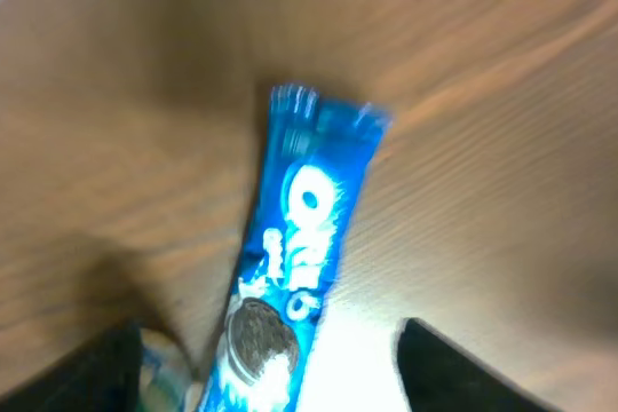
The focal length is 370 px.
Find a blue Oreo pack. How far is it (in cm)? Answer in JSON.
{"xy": [326, 132], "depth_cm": 19.1}
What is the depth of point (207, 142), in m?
0.217
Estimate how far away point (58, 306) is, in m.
0.225
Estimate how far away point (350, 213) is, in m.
0.200
